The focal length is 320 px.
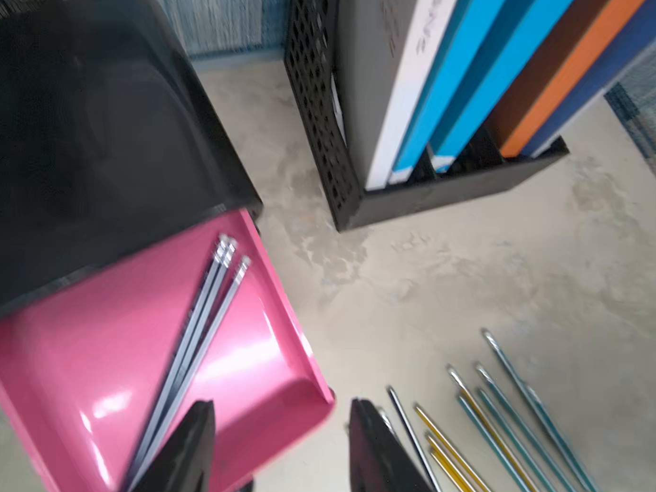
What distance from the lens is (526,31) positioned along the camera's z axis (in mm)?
203

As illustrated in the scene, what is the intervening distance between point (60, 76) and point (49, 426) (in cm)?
20.4

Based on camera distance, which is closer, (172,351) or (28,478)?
(172,351)

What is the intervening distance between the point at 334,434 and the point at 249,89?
1.328 feet

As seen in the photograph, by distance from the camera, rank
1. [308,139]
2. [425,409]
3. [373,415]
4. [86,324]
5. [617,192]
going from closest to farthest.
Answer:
[373,415], [86,324], [425,409], [308,139], [617,192]

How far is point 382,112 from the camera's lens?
228 millimetres

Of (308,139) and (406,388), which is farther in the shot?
(308,139)

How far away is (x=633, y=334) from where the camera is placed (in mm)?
440

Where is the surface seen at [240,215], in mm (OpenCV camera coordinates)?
(-59, -19, 204)

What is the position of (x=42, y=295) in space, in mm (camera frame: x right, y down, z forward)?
(-149, 24, 150)

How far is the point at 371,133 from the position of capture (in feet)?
0.865

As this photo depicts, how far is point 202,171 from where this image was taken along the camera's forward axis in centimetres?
18.8

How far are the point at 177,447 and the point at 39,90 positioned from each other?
225mm

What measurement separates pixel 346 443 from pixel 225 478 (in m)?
0.157

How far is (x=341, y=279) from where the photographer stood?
14.74 inches

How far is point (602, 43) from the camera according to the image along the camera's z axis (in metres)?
0.242

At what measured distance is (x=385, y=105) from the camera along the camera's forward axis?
0.217m

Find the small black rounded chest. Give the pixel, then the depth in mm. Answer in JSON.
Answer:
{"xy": [50, 132], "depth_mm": 171}
